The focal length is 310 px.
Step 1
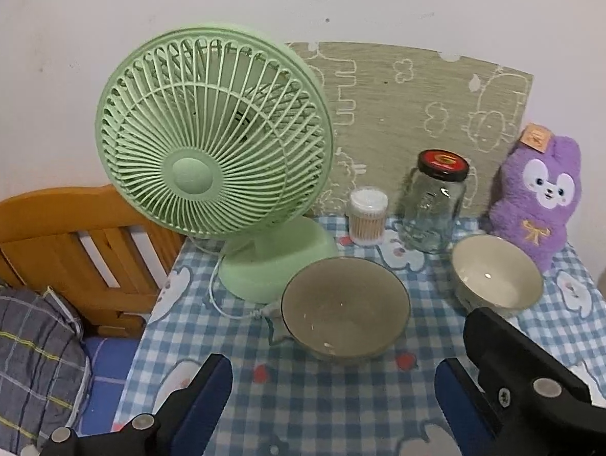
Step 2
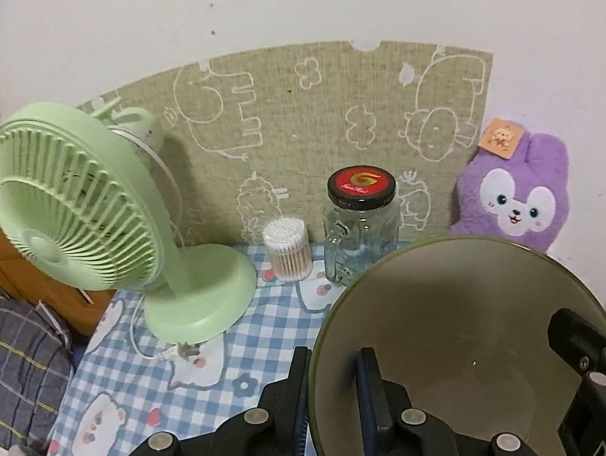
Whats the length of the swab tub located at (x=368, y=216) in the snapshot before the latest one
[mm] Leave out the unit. 86
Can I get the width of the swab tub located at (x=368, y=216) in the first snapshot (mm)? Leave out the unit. 58
